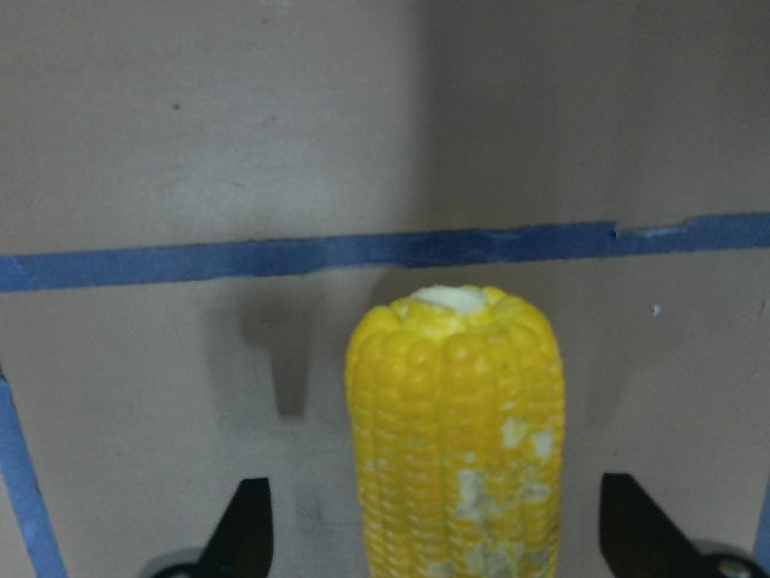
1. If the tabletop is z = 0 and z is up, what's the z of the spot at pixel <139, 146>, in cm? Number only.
0.0
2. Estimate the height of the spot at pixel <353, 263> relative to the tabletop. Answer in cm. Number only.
0.0
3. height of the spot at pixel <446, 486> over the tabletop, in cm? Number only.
4.8
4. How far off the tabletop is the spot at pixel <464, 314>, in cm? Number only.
3.1
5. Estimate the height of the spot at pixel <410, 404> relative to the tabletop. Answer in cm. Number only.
4.3
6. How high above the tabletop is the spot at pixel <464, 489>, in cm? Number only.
4.8
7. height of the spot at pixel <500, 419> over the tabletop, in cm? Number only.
4.6
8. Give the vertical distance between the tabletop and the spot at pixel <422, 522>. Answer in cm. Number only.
4.6
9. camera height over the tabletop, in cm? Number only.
14.3
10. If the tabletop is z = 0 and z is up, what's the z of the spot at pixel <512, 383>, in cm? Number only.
4.3
